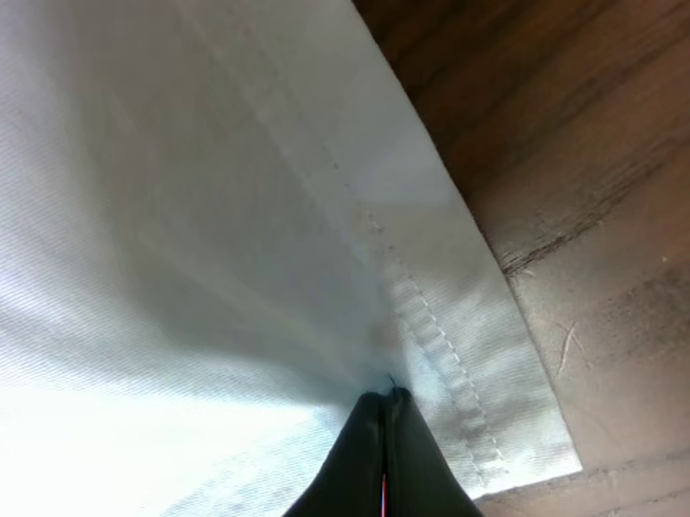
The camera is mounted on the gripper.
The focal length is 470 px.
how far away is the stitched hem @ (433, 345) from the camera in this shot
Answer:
about 0.088 m
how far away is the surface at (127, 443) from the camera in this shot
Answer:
about 0.107 m
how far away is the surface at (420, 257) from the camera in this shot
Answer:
about 0.080 m
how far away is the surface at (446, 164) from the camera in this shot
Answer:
about 0.073 m
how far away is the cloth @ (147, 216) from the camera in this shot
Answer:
about 0.082 m
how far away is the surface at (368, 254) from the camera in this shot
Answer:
about 0.081 m
